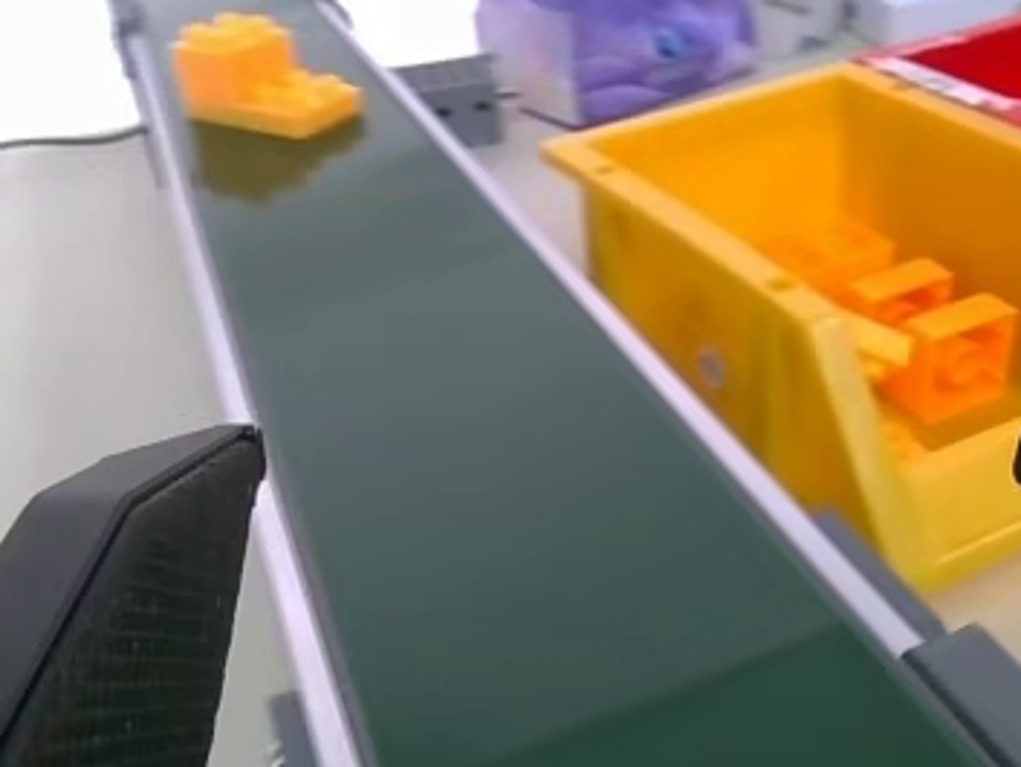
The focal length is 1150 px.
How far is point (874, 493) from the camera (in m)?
0.25
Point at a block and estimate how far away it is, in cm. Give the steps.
Position in the image: (958, 366)
Edge pixels: (927, 425), (981, 294)
Span in pixels = √((981 - 927)² + (425 - 294)²) = 142 px
Physical span ≈ 4.1 cm
Depth = focal length · physical span / span in pixels = 1150 · 4.1 / 142 = 33.2 cm
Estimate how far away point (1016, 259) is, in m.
0.34
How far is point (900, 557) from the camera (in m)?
0.25
